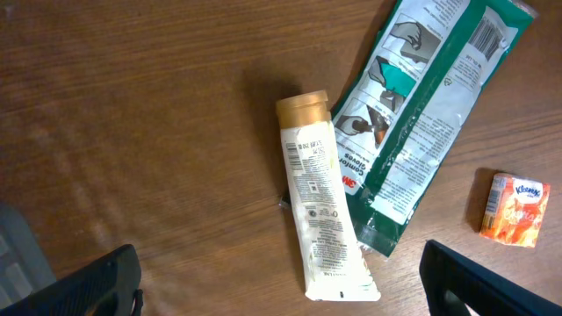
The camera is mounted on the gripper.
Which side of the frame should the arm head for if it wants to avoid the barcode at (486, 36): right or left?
Left
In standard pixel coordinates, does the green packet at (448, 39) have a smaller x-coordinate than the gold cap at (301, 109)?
No
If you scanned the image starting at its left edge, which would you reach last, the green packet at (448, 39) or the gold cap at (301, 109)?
The green packet
